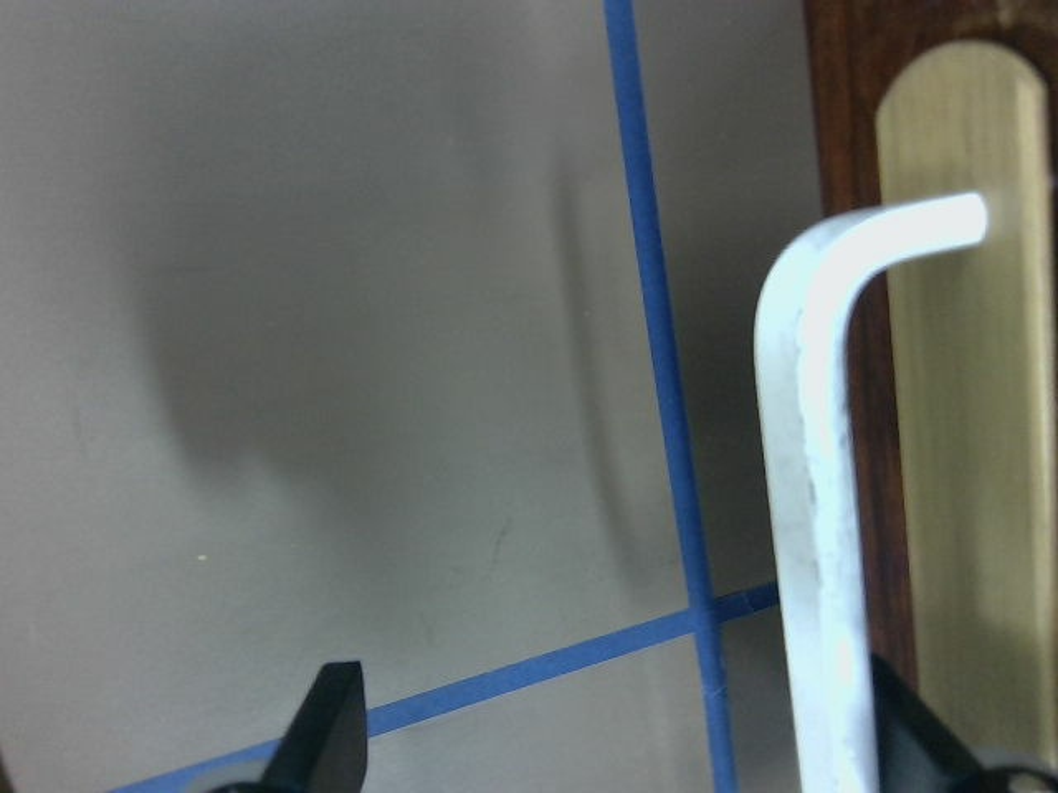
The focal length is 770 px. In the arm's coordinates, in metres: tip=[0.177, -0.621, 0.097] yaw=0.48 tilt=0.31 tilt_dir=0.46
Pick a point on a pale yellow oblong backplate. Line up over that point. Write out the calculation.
Pale yellow oblong backplate: pixel (961, 123)
Going straight down, the gripper lands at: (478, 537)
Gap right in the picture ≈ 0.049 m
Gap up in the picture ≈ 0.104 m
Picture right, in the arm's axes = (cos(yaw), sin(yaw)) = (cos(0.48), sin(0.48)) = (0.887, 0.462)
Picture up, in the arm's axes = (-sin(yaw), cos(yaw)) = (-0.462, 0.887)
Move = gap right * picture right + gap up * picture up = 0.049 * (0.887, 0.462) + 0.104 * (-0.462, 0.887) = (-0.005, 0.115) m
New position = tip + move = (0.177, -0.621) + (-0.005, 0.115) = (0.172, -0.506) m
Distance to move = sqrt((-0.005)^2 + 0.115^2) = 0.115 m
Lined up to begin with (within 0.02 m)? 0.115 >= 0.02, so no
